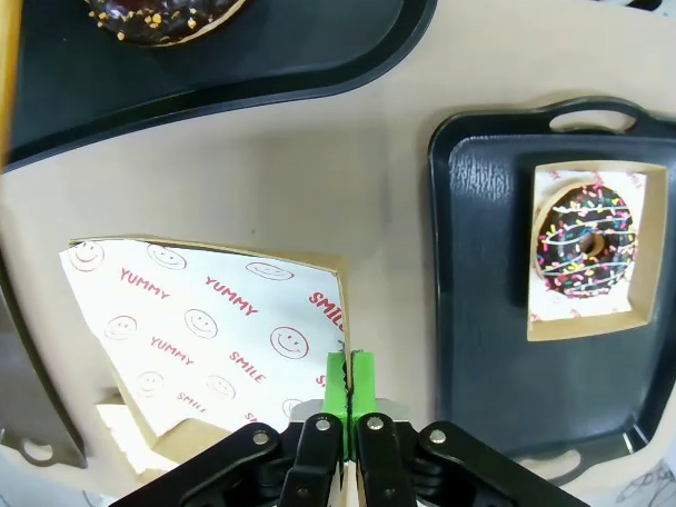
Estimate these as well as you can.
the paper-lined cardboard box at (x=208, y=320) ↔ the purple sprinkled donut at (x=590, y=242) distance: 10.6 inches
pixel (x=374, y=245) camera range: 13.0 inches
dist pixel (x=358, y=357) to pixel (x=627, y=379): 15.6 inches
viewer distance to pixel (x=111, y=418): 15.9 inches
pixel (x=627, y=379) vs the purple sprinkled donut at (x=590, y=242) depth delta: 3.3 inches
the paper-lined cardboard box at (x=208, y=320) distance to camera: 6.0 inches
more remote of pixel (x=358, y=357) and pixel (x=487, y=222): pixel (x=487, y=222)
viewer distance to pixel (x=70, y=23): 10.9 inches
